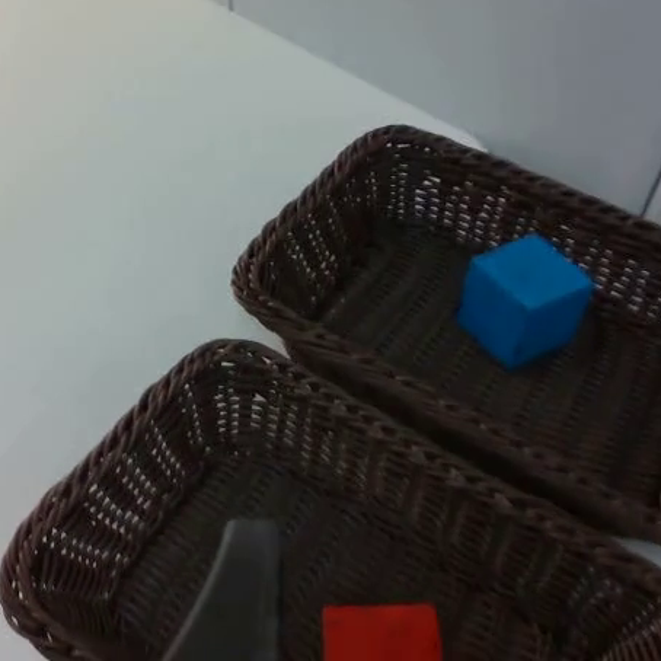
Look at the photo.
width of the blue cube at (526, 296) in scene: 7.6 centimetres
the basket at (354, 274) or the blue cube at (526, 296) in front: the blue cube
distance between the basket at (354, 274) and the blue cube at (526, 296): 12.1 centimetres
